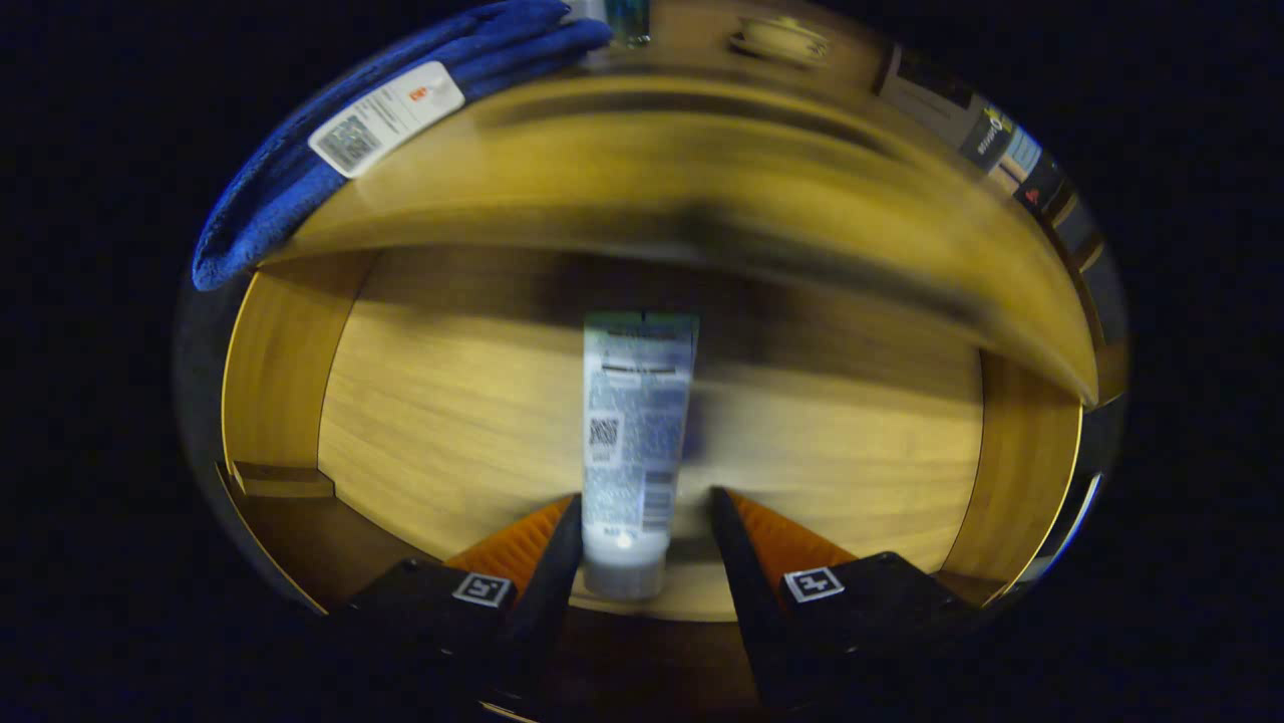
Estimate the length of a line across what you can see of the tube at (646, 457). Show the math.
Real size ≈ 3.7 cm
Edges: (583, 452), (681, 460)
Size in the image = √((681 − 583)² + (460 − 452)²) = 98 px
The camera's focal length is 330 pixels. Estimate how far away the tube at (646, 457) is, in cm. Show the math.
Distance = focal length × real size ÷ size in the image = 330 × 3.7 ÷ 98 = 12.5 cm
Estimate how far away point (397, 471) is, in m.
0.15
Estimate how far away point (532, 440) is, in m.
0.15
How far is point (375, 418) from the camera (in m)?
0.15
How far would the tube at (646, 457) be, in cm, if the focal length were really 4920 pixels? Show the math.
Distance = focal length × real size ÷ size in the image = 4920 × 3.7 ÷ 98 = 185.8 cm
